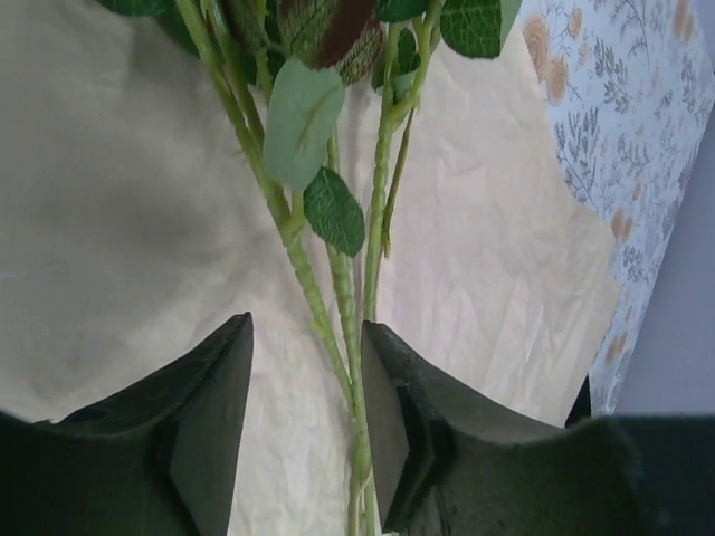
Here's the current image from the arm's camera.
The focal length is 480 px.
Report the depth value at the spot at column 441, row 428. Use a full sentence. From the viewpoint of this photo, the spot at column 441, row 428 is 0.067 metres away.
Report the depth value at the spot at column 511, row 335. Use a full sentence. From the viewpoint of this photo, the spot at column 511, row 335 is 0.338 metres away.
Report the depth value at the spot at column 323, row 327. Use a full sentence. From the viewpoint of this photo, the spot at column 323, row 327 is 0.196 metres away.
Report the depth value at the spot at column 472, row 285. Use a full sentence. From the viewpoint of this photo, the spot at column 472, row 285 is 0.292 metres away.
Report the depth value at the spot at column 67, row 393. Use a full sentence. From the viewpoint of this photo, the spot at column 67, row 393 is 0.130 metres away.
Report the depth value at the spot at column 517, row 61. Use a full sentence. From the viewpoint of this photo, the spot at column 517, row 61 is 0.272 metres away.
